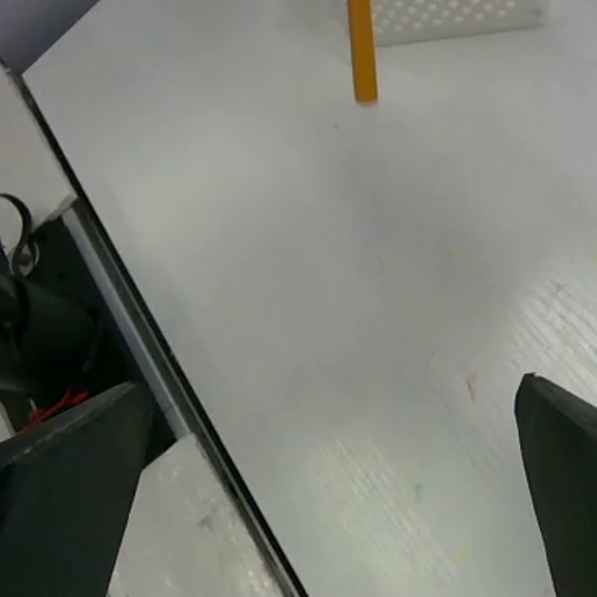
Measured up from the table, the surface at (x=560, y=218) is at 0.0 centimeters.
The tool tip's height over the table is 17.1 centimeters.
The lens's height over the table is 30.7 centimeters.
